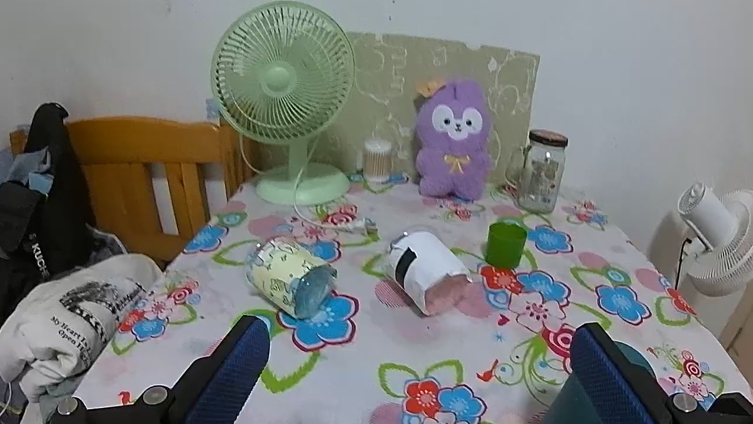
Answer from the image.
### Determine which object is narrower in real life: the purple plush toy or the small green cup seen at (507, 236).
The small green cup

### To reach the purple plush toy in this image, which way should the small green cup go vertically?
Up

